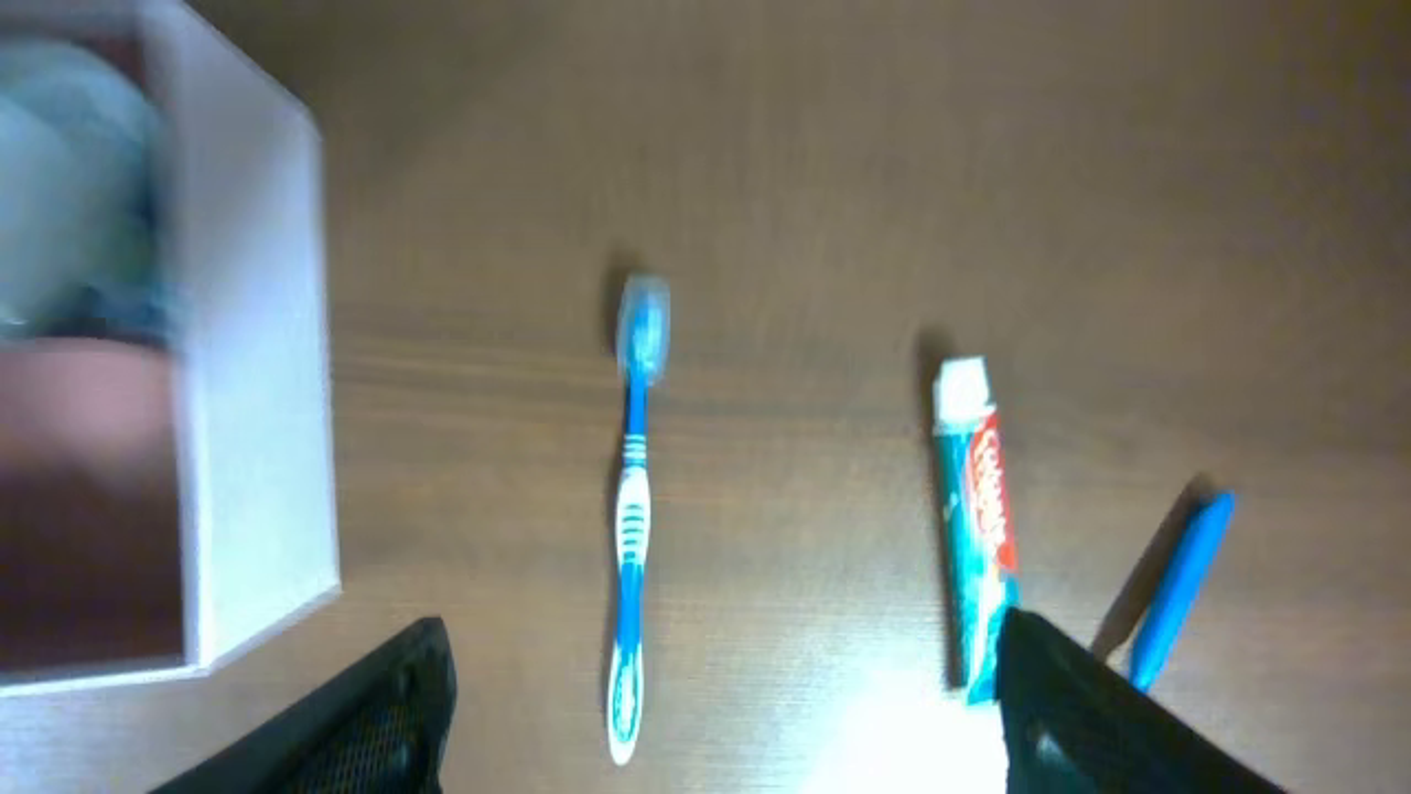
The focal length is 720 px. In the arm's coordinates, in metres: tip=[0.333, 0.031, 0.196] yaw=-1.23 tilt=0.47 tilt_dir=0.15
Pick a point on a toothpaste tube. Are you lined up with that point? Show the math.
Toothpaste tube: pixel (966, 417)
Spot straight below the gripper: (655, 497)
Gap right in the picture ~ 0.125 m
Gap up in the picture ~ 0.033 m
Picture right, in the arm's axes = (cos(yaw), sin(yaw)) = (cos(-1.23), sin(-1.23)) = (0.334, -0.942)
Picture up, in the arm's axes = (-sin(yaw), cos(yaw)) = (0.942, 0.334)
Move = gap right * picture right + gap up * picture up = 0.125 * (0.334, -0.942) + 0.033 * (0.942, 0.334) = (0.073, -0.107) m
Target = tip + move = (0.333, 0.031) + (0.073, -0.107) = (0.406, -0.076) m
Length of the move = sqrt(0.073**2 + (-0.107)**2) = 0.130 m
Lined up (within 0.02 m)? 0.130 >= 0.02, so no
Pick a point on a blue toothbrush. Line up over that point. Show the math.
Blue toothbrush: pixel (644, 318)
Spot straight below the gripper: (655, 497)
Gap right in the picture ~ -0.005 m
Gap up in the picture ~ 0.074 m
Picture right, in the arm's axes = (cos(yaw), sin(yaw)) = (cos(-1.23), sin(-1.23)) = (0.334, -0.942)
Picture up, in the arm's axes = (-sin(yaw), cos(yaw)) = (0.942, 0.334)
Move = gap right * picture right + gap up * picture up = -0.005 * (0.334, -0.942) + 0.074 * (0.942, 0.334) = (0.068, 0.029) m
Target = tip + move = (0.333, 0.031) + (0.068, 0.029) = (0.401, 0.060) m
Length of the move = sqrt(0.068**2 + 0.029**2) = 0.074 m
Lined up already (within 0.02 m)? 0.074 >= 0.02, so no
